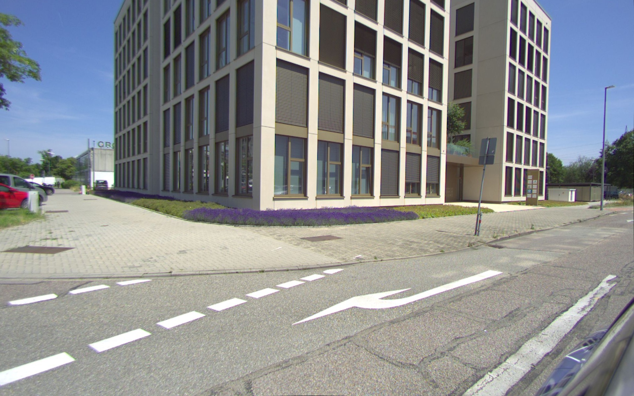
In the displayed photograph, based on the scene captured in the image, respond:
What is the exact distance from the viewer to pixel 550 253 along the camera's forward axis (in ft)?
28.4

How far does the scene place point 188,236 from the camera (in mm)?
9605

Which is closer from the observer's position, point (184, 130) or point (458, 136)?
point (184, 130)

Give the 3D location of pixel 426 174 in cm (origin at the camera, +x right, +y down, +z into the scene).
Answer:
(840, -140, 2430)

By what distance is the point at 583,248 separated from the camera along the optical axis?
9.23m

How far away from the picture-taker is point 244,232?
35.0ft

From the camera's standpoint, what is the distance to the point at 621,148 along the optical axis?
238 feet

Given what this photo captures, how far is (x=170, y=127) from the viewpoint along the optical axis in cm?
2577

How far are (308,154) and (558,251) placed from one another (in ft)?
37.0

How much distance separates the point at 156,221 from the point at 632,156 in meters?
95.5

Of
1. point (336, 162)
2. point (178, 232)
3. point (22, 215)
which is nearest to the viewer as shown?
point (178, 232)

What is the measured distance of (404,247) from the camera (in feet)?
30.7

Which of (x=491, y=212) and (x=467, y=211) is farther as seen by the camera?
(x=491, y=212)

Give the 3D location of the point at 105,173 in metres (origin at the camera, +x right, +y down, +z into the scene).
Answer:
(-39.00, -3.70, 61.80)

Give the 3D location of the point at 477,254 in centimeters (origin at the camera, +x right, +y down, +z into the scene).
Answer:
(434, 152, 861)

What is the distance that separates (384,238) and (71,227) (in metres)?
10.2

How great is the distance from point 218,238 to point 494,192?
33209mm

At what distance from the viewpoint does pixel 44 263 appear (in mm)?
6492

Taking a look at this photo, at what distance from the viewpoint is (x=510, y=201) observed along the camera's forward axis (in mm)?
33763

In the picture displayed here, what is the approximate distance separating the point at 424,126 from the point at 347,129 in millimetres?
8153

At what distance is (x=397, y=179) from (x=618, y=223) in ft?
37.8

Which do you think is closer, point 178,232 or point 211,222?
point 178,232

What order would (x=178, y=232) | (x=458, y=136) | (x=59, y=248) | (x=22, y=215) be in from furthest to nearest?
(x=458, y=136)
(x=22, y=215)
(x=178, y=232)
(x=59, y=248)
